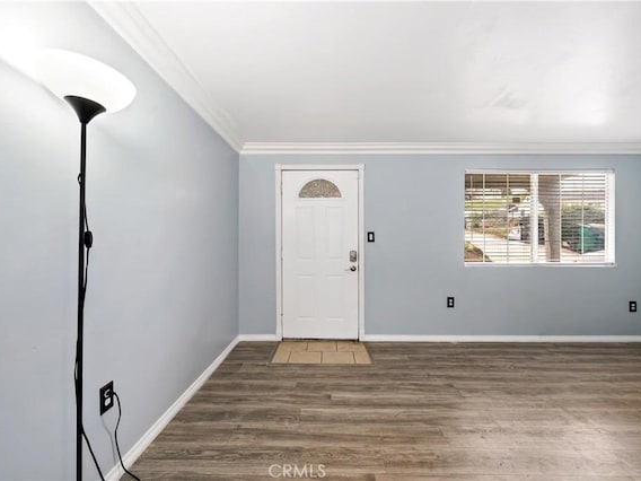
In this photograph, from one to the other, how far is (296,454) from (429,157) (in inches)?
127

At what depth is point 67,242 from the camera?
125 centimetres

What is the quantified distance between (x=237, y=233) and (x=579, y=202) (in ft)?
13.4

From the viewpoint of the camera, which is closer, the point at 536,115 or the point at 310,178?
the point at 536,115

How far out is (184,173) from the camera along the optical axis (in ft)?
7.52

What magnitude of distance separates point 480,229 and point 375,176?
1406 mm

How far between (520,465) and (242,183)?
11.2 feet

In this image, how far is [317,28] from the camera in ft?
5.30

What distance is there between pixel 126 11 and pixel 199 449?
2331 millimetres

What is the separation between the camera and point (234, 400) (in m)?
2.36

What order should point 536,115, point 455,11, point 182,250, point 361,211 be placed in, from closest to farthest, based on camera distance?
point 455,11 → point 182,250 → point 536,115 → point 361,211

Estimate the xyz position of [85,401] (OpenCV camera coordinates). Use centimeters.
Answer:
(-104, 71, 137)

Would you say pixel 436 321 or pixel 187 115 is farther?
pixel 436 321

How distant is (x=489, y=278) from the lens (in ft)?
12.1

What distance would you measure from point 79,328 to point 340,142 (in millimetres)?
3072

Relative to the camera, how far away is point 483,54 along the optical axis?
6.06 feet

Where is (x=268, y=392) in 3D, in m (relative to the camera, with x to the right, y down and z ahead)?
(-0.42, 1.20, 2.48)

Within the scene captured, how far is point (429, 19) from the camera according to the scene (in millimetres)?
1556

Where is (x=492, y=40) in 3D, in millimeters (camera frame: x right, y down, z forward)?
(942, -1098, 1713)

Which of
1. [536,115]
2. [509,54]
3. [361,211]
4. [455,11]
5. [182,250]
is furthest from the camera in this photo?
[361,211]

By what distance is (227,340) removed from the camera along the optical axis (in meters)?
3.27

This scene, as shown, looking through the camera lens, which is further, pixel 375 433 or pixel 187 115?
pixel 187 115

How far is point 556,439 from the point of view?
6.27 feet
